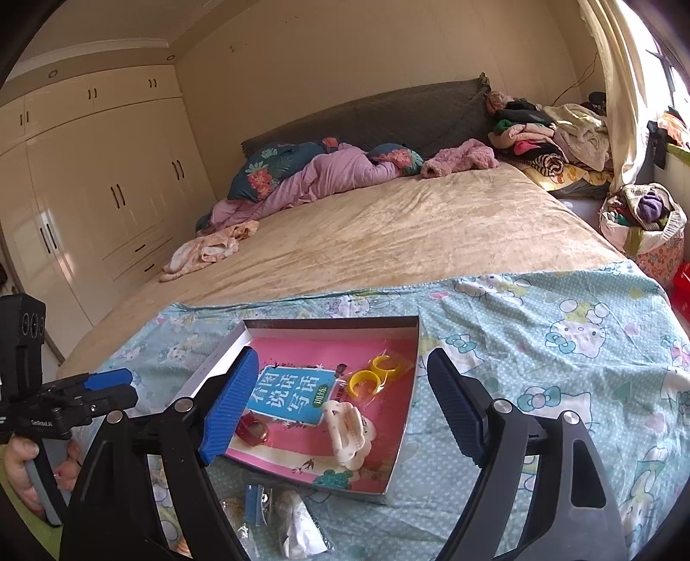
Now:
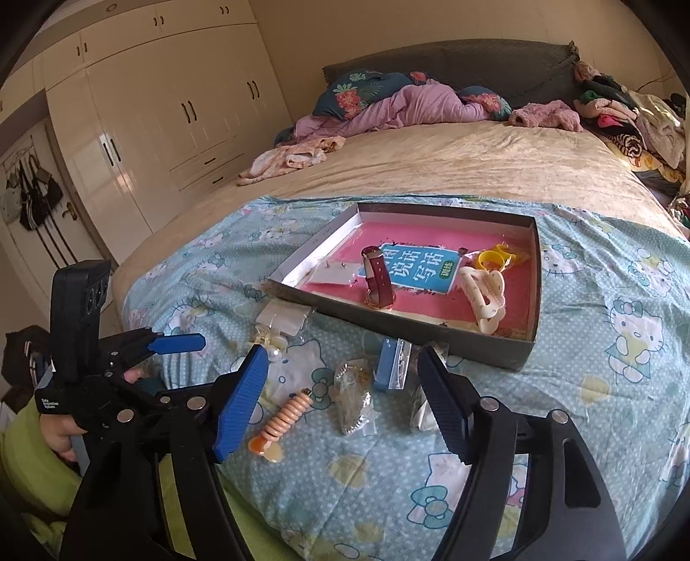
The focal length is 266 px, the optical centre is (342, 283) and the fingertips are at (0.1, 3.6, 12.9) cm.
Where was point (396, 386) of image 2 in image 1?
[263, 524]
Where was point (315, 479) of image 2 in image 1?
out of view
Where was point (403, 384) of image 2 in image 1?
[269, 522]
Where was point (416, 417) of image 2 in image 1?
[283, 548]
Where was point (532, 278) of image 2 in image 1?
[410, 397]
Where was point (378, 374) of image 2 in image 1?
[246, 515]
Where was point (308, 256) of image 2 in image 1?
[197, 387]
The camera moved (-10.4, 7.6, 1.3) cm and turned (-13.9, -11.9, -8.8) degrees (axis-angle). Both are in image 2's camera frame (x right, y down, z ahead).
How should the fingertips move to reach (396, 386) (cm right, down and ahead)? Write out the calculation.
In image 1: (263, 524)
Lens distortion: too large to triangulate
Depth by eye: about 20.0 cm
Right of the camera: about 4.4 cm
Down from the camera: about 8.4 cm
Offset = (right, down, depth) - fingertips = (4.4, 8.4, 20.0) - (0.1, 3.6, 12.9) = (4.3, 4.8, 7.1) cm
Between the fingers? no
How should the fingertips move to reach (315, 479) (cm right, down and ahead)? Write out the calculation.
In image 1: out of view, so can't triangulate
Depth by eye: about 17.3 cm
Right of the camera: about -2.3 cm
Down from the camera: about 16.0 cm
Offset = (right, down, depth) - fingertips = (-2.3, 16.0, 17.3) - (0.1, 3.6, 12.9) = (-2.4, 12.4, 4.4) cm
Between the fingers? no
